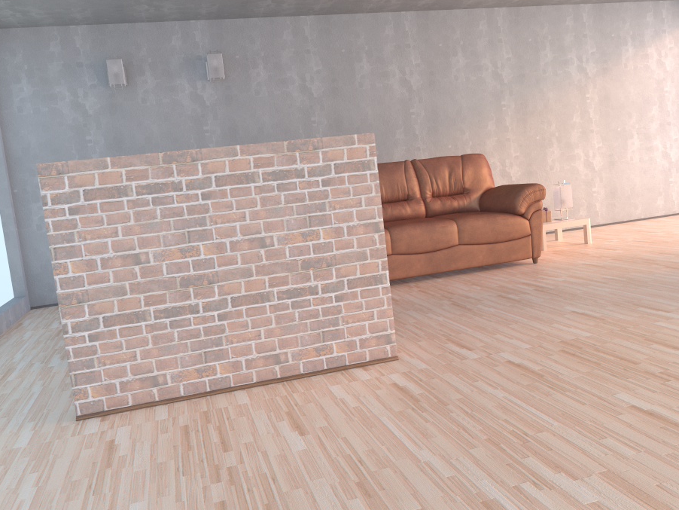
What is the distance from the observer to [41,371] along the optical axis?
146 inches

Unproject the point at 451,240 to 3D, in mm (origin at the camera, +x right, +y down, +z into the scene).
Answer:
(876, -112, 5207)

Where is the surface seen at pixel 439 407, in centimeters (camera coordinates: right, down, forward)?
(37, 56, 244)

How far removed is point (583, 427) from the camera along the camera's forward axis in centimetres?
212

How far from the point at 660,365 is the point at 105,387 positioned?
2257 millimetres

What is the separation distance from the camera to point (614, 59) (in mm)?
7437

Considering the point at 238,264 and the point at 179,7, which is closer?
the point at 238,264

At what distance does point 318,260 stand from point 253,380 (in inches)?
23.8

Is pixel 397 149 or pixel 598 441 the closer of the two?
pixel 598 441

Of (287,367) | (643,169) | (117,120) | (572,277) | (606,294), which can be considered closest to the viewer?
(287,367)

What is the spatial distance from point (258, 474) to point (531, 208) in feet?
12.8

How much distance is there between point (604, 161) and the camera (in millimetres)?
7511

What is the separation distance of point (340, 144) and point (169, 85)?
380 cm

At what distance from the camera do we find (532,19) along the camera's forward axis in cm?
713

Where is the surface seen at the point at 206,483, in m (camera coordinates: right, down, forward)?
(-0.40, 0.69, 2.04)

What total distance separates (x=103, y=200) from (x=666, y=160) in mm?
6965

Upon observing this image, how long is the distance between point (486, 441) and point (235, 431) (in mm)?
913

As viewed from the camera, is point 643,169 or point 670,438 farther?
point 643,169

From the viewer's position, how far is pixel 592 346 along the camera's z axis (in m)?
2.98

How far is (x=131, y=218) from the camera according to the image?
2.77 metres

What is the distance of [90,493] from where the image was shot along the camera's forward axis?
2.07 metres

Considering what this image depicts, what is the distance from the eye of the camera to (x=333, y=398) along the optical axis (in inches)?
106

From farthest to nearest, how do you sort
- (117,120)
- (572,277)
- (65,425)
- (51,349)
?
(117,120) > (572,277) > (51,349) > (65,425)
